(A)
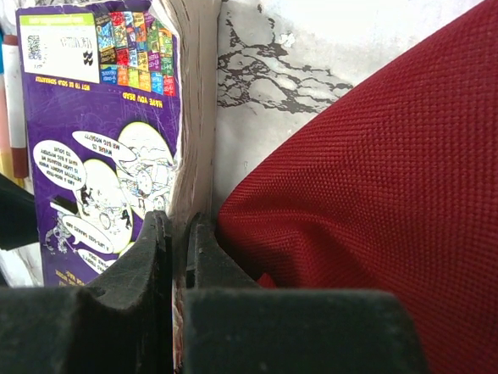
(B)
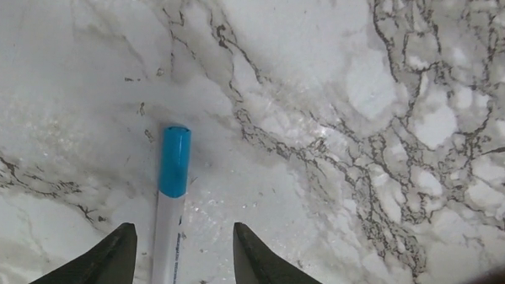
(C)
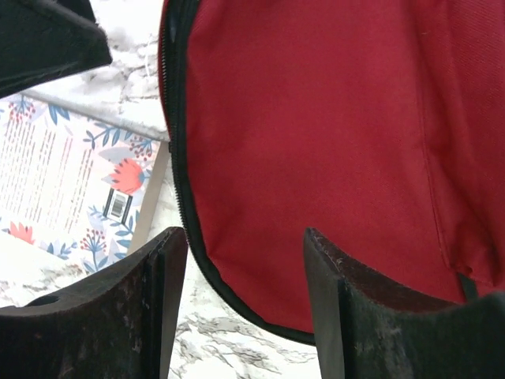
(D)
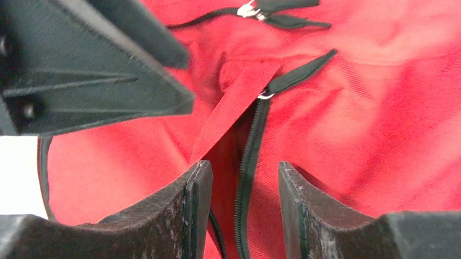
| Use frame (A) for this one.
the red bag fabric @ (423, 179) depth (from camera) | 8.9 centimetres. |
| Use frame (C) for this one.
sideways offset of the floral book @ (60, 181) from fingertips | 16.9 centimetres left. |
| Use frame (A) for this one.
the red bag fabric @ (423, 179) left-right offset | 6.0 centimetres right. |
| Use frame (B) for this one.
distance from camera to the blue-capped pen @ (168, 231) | 17.7 centimetres. |
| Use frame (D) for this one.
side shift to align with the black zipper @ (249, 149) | 0.3 centimetres right. |
